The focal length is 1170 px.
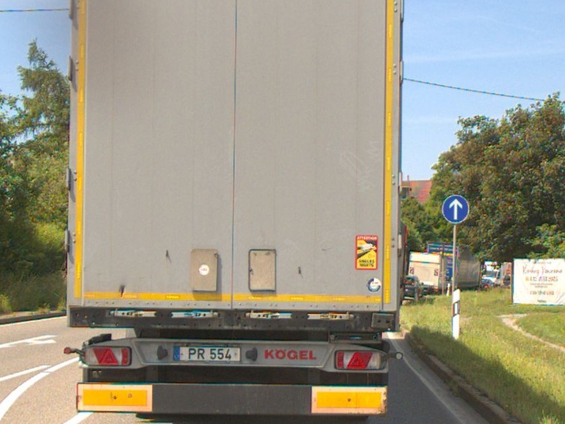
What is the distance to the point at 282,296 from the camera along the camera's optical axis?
8.78 m

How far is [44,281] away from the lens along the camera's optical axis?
3552 cm

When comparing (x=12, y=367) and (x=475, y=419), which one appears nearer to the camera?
(x=475, y=419)

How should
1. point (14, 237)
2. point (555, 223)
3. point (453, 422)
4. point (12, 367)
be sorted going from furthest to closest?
point (555, 223)
point (14, 237)
point (12, 367)
point (453, 422)

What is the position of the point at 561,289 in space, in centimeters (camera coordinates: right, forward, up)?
(1097, 4576, -290)

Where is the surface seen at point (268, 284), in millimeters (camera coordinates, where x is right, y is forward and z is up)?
(-113, 9058, -538)

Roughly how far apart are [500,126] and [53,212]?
73.3 feet

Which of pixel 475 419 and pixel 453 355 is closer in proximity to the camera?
pixel 475 419

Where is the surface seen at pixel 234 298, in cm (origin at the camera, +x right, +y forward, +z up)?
(-36, 878, -62)

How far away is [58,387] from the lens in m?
14.1

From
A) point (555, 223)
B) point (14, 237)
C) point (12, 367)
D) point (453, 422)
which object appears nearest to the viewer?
point (453, 422)

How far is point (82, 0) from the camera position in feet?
29.4

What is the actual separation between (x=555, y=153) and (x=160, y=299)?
4433 cm

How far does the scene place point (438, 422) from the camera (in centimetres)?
1137

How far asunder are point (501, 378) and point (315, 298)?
19.6 feet

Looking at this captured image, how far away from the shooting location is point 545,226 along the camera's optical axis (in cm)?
5021

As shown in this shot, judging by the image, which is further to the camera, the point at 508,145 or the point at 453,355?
the point at 508,145

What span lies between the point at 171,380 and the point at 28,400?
3635 mm

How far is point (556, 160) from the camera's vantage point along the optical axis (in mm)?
49551

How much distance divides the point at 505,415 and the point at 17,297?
23539mm

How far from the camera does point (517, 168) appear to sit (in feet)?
168

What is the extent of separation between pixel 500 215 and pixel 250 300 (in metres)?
43.2

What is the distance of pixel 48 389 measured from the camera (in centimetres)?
1388
